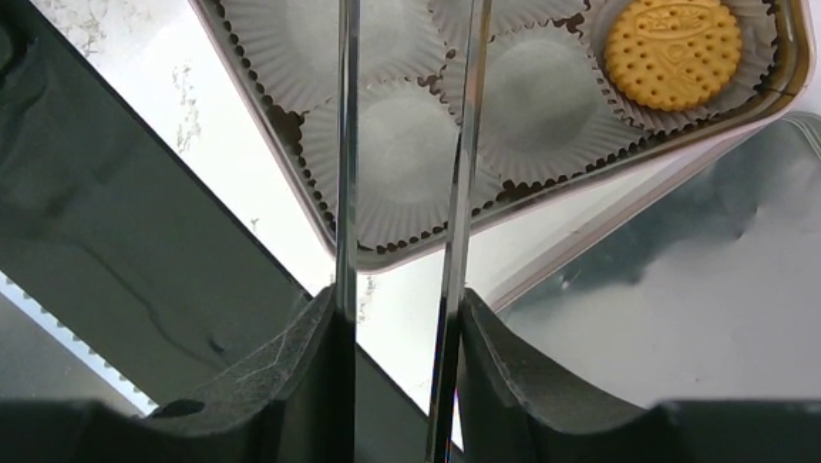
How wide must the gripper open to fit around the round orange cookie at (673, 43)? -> 1.9 inches.
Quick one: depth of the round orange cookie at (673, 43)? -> 8.3 inches.
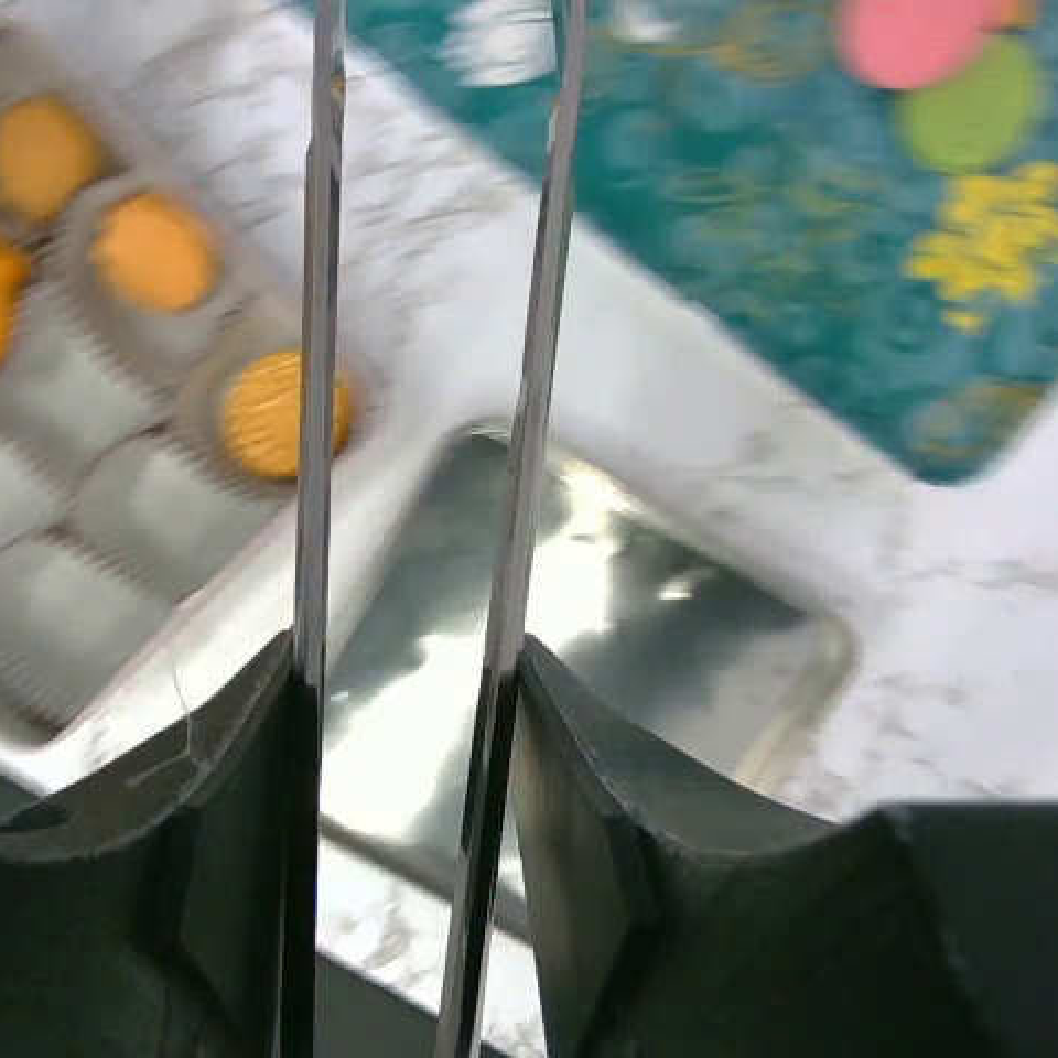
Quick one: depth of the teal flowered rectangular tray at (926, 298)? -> 12.6 inches.
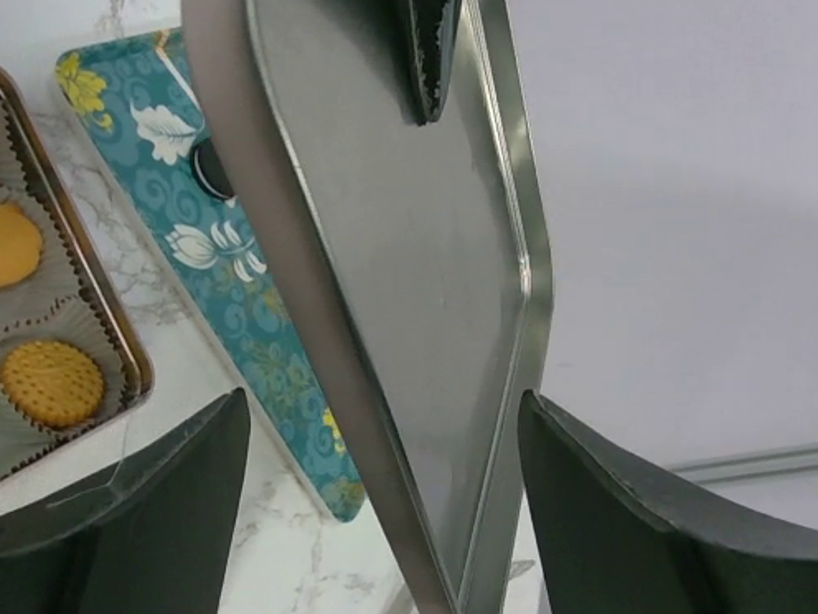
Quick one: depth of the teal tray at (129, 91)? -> 17.2 inches.
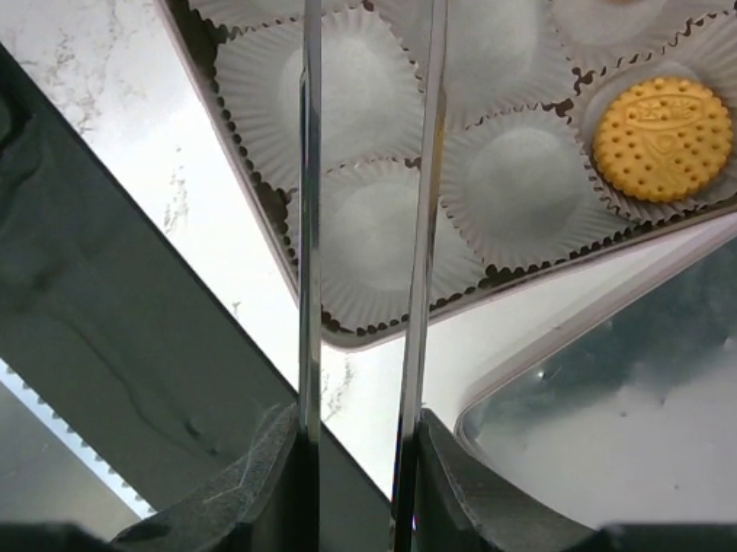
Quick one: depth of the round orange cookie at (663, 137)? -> 8.4 inches.
